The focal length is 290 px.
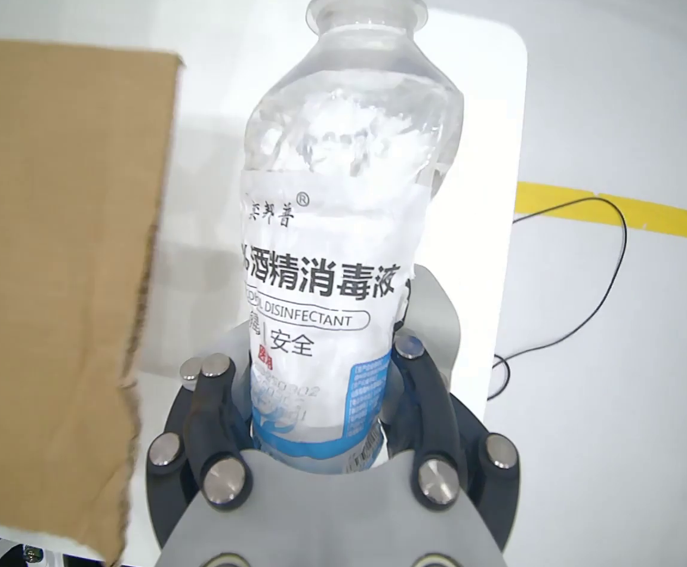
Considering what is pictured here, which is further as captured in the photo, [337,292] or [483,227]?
[483,227]

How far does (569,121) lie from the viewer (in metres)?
0.841

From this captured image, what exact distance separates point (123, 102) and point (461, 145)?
261 millimetres

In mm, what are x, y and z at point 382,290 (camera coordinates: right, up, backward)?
(9, -2, -69)

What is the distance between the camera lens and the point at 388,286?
7.0cm

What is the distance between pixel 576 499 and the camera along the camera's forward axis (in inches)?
36.39

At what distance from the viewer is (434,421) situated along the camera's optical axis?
0.224ft

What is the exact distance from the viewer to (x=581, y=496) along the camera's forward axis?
92.5cm

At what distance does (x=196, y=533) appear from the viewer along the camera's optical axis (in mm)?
53

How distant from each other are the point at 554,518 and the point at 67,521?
1.333 meters

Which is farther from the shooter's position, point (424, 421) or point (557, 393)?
point (557, 393)

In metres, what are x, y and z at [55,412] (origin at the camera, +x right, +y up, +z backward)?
(-0.125, -0.056, -0.121)

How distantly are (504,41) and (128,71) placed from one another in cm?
32.7

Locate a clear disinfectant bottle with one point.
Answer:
(341,224)

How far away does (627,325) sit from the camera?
918mm

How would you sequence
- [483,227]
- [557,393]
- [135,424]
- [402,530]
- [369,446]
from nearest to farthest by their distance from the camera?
[402,530]
[369,446]
[135,424]
[483,227]
[557,393]

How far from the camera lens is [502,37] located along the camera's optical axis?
256 mm

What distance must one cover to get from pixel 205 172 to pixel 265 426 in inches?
9.64
